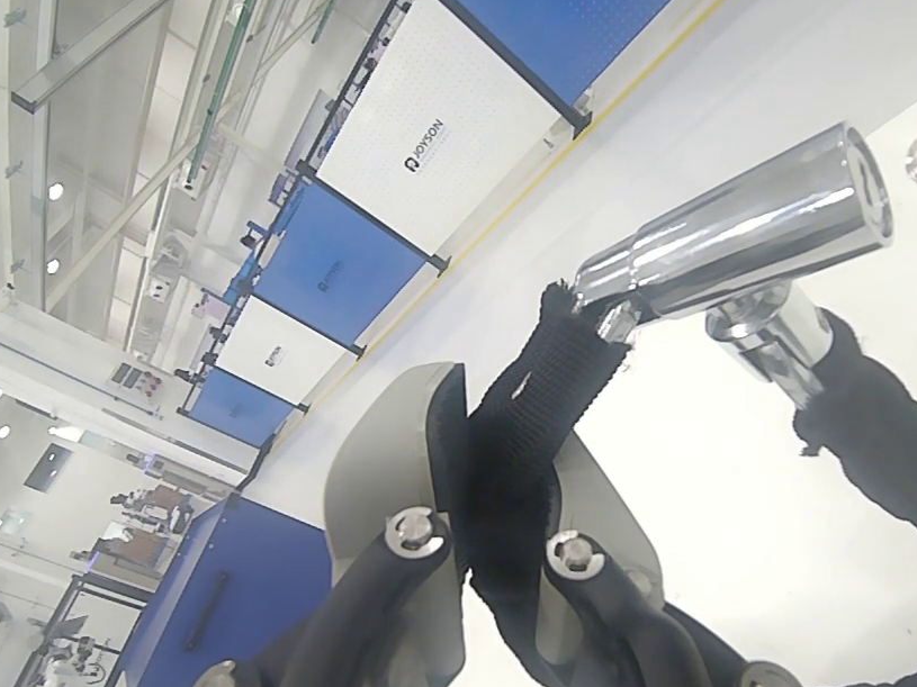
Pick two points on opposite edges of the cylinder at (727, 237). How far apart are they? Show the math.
Real size ≈ 1.9 cm
Edges: (711, 191), (747, 291)
Size in pixels = √((747 - 711)² + (291 - 191)²) = 106 px
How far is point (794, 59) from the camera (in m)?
1.712
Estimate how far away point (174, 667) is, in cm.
91.6
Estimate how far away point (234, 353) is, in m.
5.008
